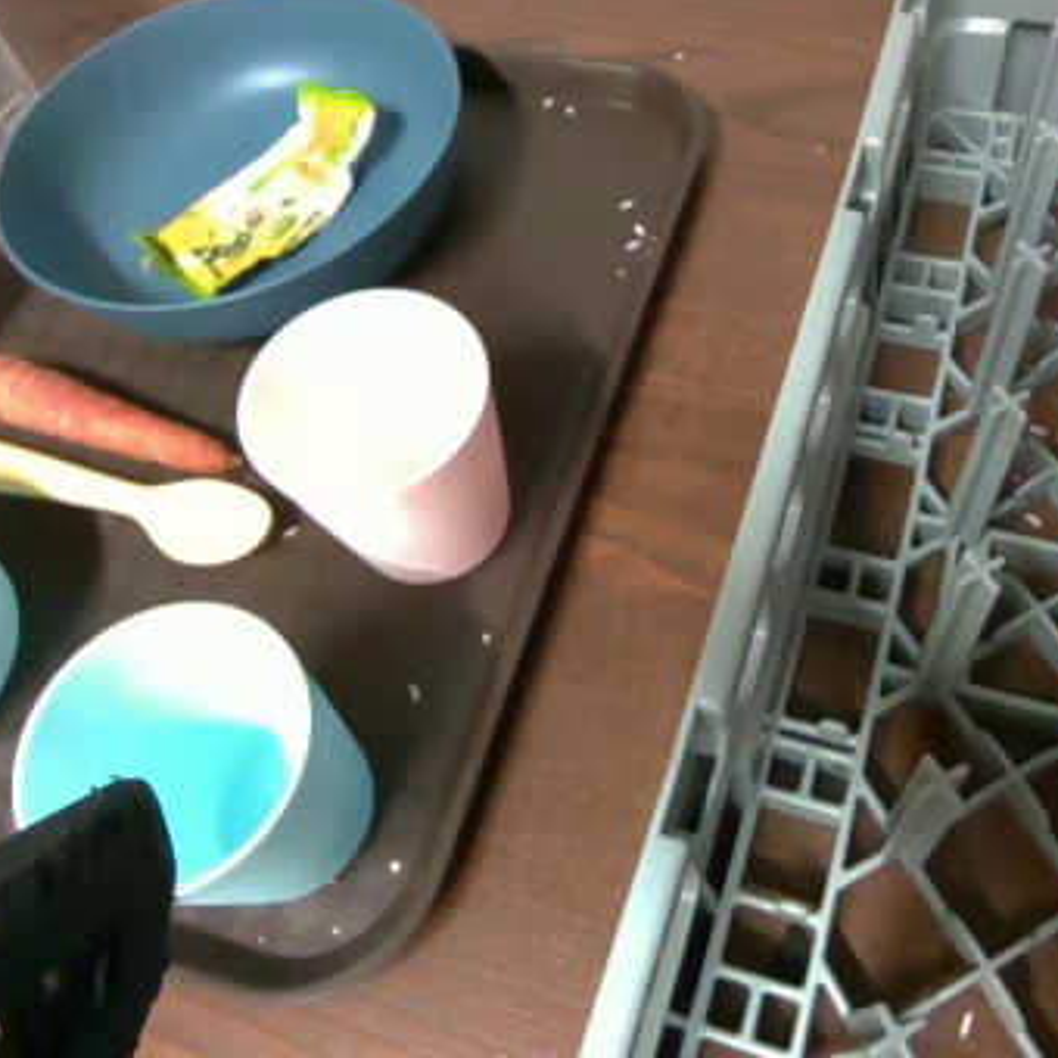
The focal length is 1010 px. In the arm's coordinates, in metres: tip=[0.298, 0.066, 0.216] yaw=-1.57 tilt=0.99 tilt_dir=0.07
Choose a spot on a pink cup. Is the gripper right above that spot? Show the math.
Pink cup: pixel (368, 409)
Spot straight below the gripper: (734, 1028)
Offset right in the image ~ -0.114 m
Offset up in the image ~ 0.183 m
Image right, in the arm's axes = (cos(yaw), sin(yaw)) = (cos(-1.57), sin(-1.57)) = (0.001, -1.000)
Image up, in the arm's axes = (-sin(yaw), cos(yaw)) = (1.000, 0.001)
Move = offset right * image right + offset up * image up = -0.114 * (0.001, -1.000) + 0.183 * (1.000, 0.001) = (0.183, 0.114) m
Goal = tip + move = (0.298, 0.066) + (0.183, 0.114) = (0.481, 0.180) m
Distance to move = sqrt(0.183**2 + 0.114**2) = 0.216 m
Lined up (within 0.02 m)? 0.216 >= 0.02, so no
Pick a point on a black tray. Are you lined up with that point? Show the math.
Black tray: pixel (527, 259)
Spot straight below the gripper: (734, 1028)
Offset right in the image ~ -0.077 m
Offset up in the image ~ 0.293 m
Image right, in the arm's axes = (cos(yaw), sin(yaw)) = (cos(-1.57), sin(-1.57)) = (0.001, -1.000)
Image up, in the arm's axes = (-sin(yaw), cos(yaw)) = (1.000, 0.001)
Move = offset right * image right + offset up * image up = -0.077 * (0.001, -1.000) + 0.293 * (1.000, 0.001) = (0.293, 0.077) m
Goal = tip + move = (0.298, 0.066) + (0.293, 0.077) = (0.591, 0.143) m
Distance to move = sqrt(0.293**2 + 0.077**2) = 0.303 m
Lined up (within 0.02 m)? 0.303 >= 0.02, so no
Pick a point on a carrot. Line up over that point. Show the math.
Carrot: pixel (17, 390)
Spot straight below the gripper: (734, 1028)
Offset right in the image ~ -0.271 m
Offset up in the image ~ 0.219 m
Image right, in the arm's axes = (cos(yaw), sin(yaw)) = (cos(-1.57), sin(-1.57)) = (0.001, -1.000)
Image up, in the arm's axes = (-sin(yaw), cos(yaw)) = (1.000, 0.001)
Move = offset right * image right + offset up * image up = -0.271 * (0.001, -1.000) + 0.219 * (1.000, 0.001) = (0.219, 0.271) m
Goal = tip + move = (0.298, 0.066) + (0.219, 0.271) = (0.517, 0.337) m
Distance to move = sqrt(0.219**2 + 0.271**2) = 0.348 m
Lined up before the move (within 0.02 m)? 0.348 >= 0.02, so no
